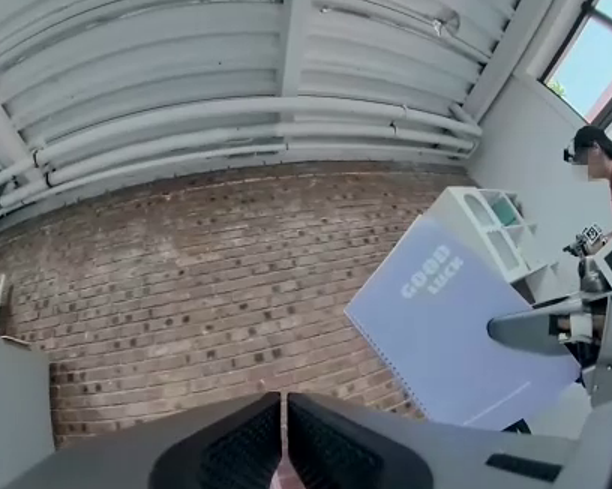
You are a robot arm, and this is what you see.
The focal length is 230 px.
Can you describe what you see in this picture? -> You see a spiral notebook reading "GOOD LUCK" held up by a robotic gripper, with a brick wall, white pipes along the ceiling, a white shelf unit and a person in a dark cap at the right edge.
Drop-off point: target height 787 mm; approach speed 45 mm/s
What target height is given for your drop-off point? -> 787 mm
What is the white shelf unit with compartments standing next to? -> It is next to the brick wall.
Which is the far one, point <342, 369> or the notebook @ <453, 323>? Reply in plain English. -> Of point <342, 369> and the notebook @ <453, 323>, the more remote from the camera is point <342, 369>.
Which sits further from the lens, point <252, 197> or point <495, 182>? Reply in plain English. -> Of the pair point <495, 182> and point <252, 197>, the one farther out is point <495, 182>.
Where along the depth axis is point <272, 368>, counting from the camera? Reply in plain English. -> From where the picture was taken, point <272, 368> is about 84.8 cm away.
